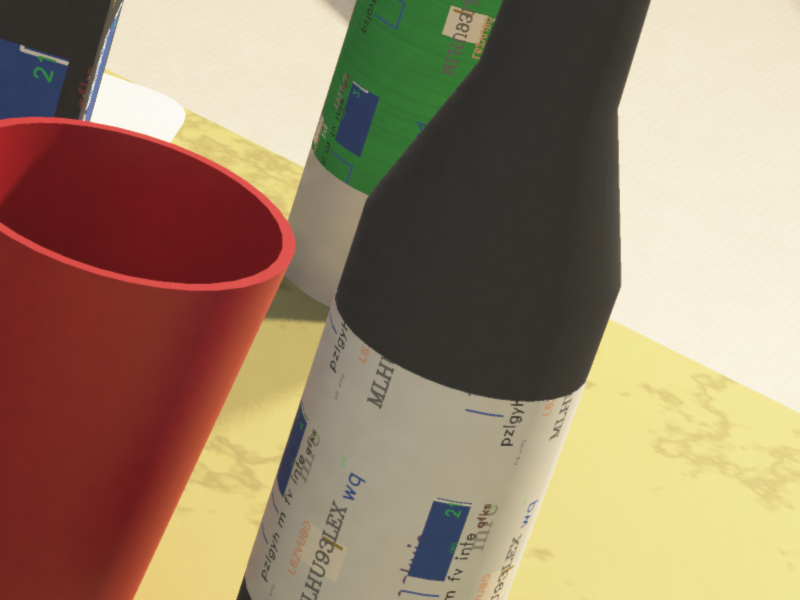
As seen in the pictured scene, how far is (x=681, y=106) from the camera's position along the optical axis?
11.310 ft

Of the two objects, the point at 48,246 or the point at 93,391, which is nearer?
the point at 93,391

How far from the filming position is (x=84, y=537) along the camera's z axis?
2.362 ft

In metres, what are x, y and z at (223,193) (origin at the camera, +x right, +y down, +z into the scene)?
(-0.043, -0.026, 0.748)

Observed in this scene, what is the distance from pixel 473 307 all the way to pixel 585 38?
62 millimetres

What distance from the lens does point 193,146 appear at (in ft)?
3.38

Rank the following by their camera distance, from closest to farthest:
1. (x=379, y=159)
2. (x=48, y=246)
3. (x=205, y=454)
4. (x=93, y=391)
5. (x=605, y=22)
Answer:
(x=605, y=22) → (x=93, y=391) → (x=48, y=246) → (x=205, y=454) → (x=379, y=159)

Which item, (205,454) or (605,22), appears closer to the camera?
(605,22)

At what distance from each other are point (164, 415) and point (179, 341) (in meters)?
0.02

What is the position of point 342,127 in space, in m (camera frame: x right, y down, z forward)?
(-0.018, -0.053, 0.937)

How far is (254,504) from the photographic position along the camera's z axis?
0.83m

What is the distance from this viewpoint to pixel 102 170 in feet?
2.47

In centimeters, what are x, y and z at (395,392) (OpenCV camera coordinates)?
(-0.1, 2.0, 66.6)

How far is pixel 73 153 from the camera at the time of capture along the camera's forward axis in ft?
2.46

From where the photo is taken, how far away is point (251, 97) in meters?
3.09

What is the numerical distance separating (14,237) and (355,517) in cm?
9.8

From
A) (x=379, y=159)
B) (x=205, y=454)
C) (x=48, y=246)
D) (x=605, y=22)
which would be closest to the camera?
(x=605, y=22)

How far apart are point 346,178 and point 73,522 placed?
0.809 feet

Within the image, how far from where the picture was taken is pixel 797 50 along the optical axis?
3.75 metres

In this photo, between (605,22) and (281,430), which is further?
(281,430)

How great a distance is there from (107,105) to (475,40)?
6.85 inches

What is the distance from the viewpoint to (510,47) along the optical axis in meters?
0.65

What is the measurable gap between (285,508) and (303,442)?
17 mm
